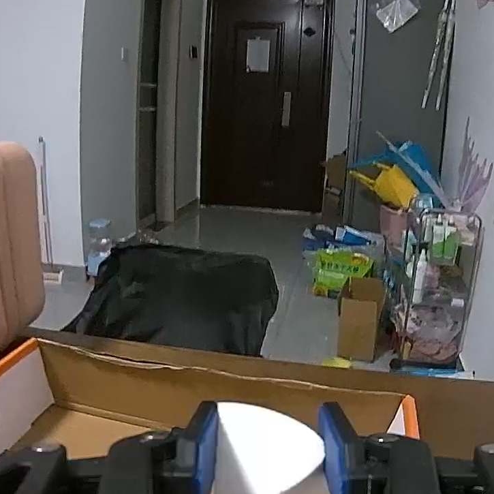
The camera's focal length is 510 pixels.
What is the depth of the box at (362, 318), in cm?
211.3
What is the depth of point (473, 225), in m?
1.81
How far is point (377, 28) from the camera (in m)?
2.55
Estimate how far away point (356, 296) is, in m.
2.15
